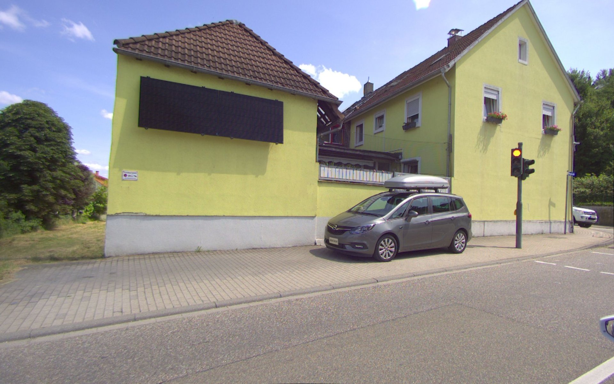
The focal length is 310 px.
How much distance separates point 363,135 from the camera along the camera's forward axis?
18.0 metres

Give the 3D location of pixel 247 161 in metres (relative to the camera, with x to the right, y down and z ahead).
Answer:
(-1.64, -0.83, 8.30)

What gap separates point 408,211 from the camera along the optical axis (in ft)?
25.3

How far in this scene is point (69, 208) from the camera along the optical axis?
32.4 meters

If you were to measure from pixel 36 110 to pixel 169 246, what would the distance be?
32899 millimetres

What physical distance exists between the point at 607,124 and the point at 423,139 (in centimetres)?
3429

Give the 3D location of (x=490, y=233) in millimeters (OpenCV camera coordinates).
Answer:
(7166, 1499, 12446)

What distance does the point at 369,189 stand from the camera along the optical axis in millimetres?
10142

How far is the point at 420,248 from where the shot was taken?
8.79 metres

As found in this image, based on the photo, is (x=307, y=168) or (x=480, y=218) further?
(x=480, y=218)

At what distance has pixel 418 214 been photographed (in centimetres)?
799

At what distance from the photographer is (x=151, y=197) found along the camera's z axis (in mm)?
7302

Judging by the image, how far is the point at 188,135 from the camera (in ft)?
25.1

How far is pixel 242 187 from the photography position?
27.0ft

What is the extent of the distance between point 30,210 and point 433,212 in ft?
126

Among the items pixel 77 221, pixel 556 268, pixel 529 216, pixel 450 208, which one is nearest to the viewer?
pixel 556 268

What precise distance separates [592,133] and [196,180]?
4174 cm

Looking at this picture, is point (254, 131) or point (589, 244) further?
point (589, 244)

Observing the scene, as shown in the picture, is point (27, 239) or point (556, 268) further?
point (27, 239)

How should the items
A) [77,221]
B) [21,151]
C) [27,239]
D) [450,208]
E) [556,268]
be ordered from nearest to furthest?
[556,268] → [450,208] → [27,239] → [21,151] → [77,221]

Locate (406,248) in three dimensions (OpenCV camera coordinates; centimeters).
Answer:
(265, 143, 861)

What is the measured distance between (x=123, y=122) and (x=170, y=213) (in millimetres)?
2201

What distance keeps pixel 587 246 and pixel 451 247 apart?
5157 millimetres
